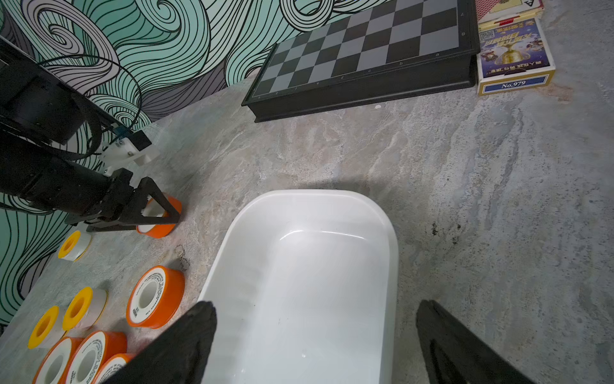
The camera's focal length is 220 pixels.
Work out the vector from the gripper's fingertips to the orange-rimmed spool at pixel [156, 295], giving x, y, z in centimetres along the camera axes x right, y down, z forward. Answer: [-20.2, 7.6, 18.3]
